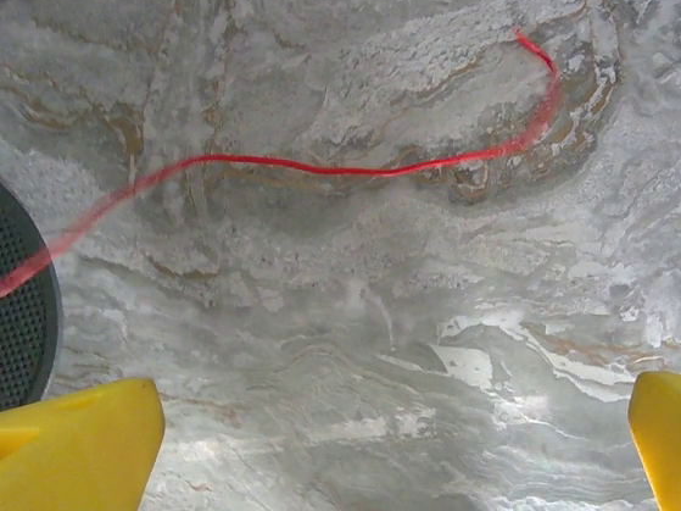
[request] Which way is the perforated spool, left or right of the gripper jaws?
[reply] Left.
[request] What is the projected distance from the fingertips to the perforated spool along the approach direction?
[reply] Approx. 15.0 centimetres.
